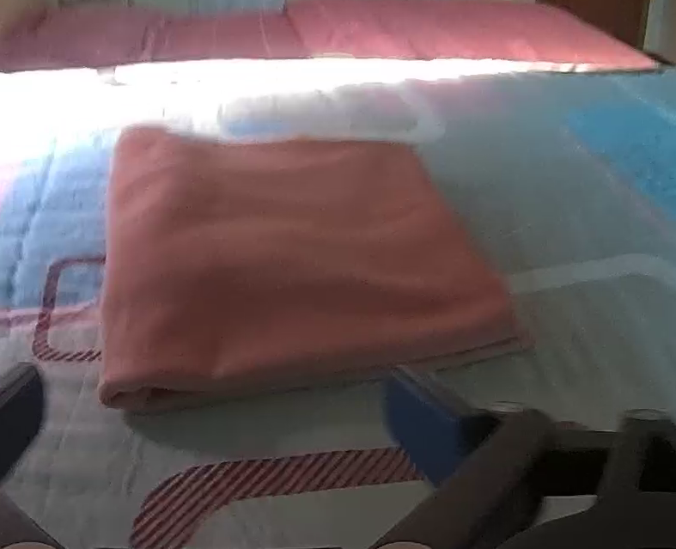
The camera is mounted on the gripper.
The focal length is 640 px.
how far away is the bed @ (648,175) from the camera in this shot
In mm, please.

495 millimeters

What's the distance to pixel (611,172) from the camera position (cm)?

49.5 centimeters

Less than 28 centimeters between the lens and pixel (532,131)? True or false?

false

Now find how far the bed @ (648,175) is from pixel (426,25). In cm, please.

132.0 centimeters

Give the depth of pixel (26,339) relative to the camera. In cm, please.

29.1 centimeters

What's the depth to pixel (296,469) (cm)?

24.8 centimeters

